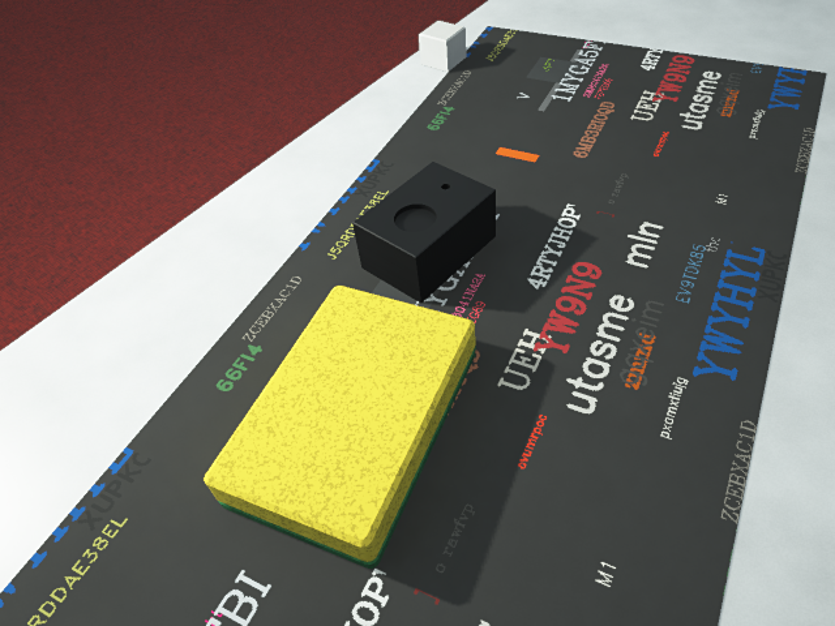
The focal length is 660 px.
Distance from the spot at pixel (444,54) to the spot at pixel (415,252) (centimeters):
23.3
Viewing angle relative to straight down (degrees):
42
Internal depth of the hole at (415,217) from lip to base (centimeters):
0.3
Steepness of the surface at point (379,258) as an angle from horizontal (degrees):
90
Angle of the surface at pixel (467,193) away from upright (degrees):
90
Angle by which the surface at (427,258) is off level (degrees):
89
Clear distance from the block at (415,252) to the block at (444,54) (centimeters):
15.6
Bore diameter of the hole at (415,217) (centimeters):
2.2
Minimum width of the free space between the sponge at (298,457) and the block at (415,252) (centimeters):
2.0
